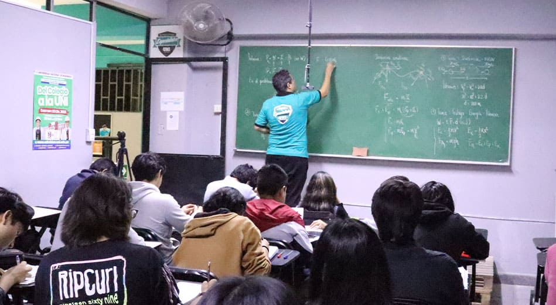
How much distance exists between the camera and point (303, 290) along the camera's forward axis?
362 cm

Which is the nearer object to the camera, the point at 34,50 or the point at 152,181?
the point at 152,181

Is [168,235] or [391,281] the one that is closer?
[391,281]

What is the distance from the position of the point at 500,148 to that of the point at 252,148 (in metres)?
2.52

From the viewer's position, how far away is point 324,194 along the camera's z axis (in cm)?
445

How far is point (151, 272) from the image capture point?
1.72 m

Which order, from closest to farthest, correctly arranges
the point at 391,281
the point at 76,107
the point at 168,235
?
the point at 391,281, the point at 168,235, the point at 76,107

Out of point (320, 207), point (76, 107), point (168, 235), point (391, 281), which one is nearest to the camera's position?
point (391, 281)

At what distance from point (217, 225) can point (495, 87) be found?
3739mm

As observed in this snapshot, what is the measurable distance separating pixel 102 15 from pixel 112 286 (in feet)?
15.5

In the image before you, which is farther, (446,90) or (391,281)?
(446,90)

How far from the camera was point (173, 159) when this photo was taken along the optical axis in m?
6.33

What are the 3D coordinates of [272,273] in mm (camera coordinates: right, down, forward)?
(-28, 649, 2961)

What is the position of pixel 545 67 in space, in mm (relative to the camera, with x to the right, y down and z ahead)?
(2513, -795, 5180)

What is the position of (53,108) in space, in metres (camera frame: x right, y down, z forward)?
(-2.01, -0.39, 4.93)

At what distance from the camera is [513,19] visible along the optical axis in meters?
5.22

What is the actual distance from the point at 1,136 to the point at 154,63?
2.28m

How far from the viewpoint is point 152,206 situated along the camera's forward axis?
319 cm

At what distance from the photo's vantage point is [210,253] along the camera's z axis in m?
2.54

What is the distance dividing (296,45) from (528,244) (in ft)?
9.92

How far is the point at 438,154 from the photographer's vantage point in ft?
17.9

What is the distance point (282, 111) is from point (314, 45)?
823 mm

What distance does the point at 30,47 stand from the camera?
15.4 ft
